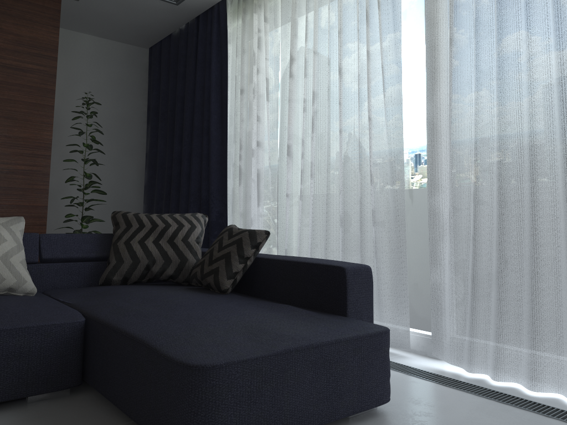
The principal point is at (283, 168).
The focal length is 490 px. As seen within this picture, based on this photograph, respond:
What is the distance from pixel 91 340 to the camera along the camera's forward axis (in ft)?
6.34

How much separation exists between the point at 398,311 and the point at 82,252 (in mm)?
1807

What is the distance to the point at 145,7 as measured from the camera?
4.30 meters

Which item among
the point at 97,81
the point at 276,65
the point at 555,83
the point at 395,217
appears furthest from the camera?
the point at 97,81

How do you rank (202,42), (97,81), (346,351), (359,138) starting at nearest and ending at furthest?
(346,351)
(359,138)
(202,42)
(97,81)

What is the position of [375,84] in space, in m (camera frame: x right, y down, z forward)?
(0.53, -0.49, 2.84)

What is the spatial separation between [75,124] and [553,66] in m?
3.77

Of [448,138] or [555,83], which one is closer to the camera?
[555,83]

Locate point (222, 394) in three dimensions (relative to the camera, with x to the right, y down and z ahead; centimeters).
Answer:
(-17, 62, 134)

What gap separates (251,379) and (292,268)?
0.93m

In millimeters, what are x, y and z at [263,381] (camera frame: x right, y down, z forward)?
(-57, 622, 1429)

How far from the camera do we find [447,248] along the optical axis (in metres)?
2.37

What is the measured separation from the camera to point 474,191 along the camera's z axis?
88.6 inches

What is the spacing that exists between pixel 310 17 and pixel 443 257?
6.19 ft

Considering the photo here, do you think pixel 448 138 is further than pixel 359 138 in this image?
No

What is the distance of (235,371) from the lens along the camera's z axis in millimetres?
1372

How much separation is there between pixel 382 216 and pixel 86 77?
3.53m

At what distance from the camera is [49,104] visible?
3676 millimetres

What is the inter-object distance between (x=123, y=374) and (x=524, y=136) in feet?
6.09

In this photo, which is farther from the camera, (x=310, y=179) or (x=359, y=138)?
(x=310, y=179)

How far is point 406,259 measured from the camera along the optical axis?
259 cm

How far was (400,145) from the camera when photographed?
2.68 metres

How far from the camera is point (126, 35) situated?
496 centimetres
